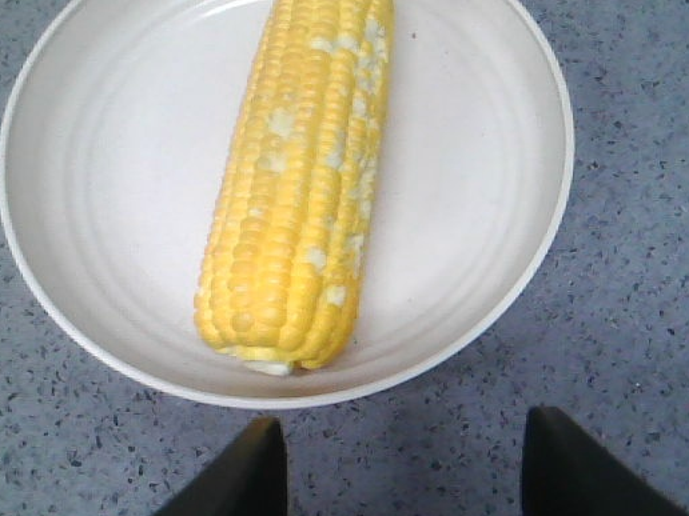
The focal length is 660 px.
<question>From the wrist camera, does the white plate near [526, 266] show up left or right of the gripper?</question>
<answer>right</answer>
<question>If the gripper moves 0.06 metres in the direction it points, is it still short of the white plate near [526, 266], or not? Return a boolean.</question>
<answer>true</answer>
